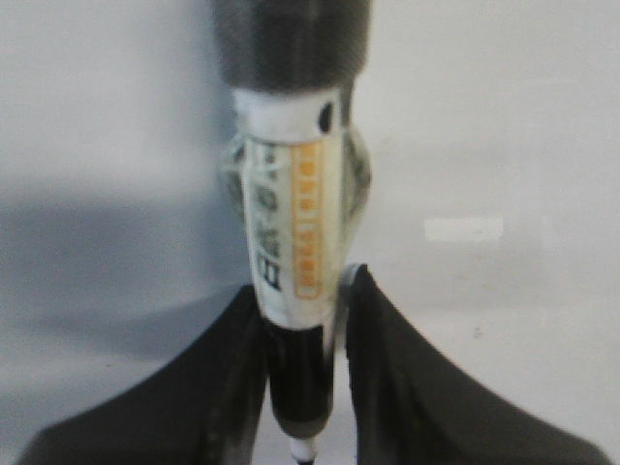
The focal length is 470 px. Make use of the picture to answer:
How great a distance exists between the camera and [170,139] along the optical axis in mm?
98

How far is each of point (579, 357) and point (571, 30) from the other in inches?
3.84

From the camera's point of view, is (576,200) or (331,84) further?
(576,200)

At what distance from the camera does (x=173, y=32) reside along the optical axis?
0.286 feet

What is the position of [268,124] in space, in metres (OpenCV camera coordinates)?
(-0.006, -0.013, 0.070)

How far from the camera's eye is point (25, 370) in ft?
0.45

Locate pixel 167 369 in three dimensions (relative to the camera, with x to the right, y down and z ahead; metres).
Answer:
(-0.024, 0.027, 0.080)

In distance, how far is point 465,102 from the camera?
3.94 inches

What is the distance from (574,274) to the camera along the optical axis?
0.12 m

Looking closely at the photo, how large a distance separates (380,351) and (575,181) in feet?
0.21

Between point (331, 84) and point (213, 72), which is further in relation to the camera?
point (213, 72)

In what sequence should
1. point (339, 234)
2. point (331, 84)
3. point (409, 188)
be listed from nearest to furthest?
point (331, 84), point (339, 234), point (409, 188)

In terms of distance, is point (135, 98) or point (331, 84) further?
point (135, 98)

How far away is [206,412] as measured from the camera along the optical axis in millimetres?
65

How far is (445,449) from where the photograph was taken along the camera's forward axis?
0.06m

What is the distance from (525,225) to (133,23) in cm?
9.7

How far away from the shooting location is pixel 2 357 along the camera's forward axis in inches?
5.28

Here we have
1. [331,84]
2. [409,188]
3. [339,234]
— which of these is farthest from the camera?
[409,188]

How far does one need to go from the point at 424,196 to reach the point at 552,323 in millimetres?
59

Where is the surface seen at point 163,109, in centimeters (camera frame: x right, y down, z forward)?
(-2.9, -2.0, 9.5)

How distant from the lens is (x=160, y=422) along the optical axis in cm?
6.2

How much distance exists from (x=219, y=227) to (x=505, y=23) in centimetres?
7.4
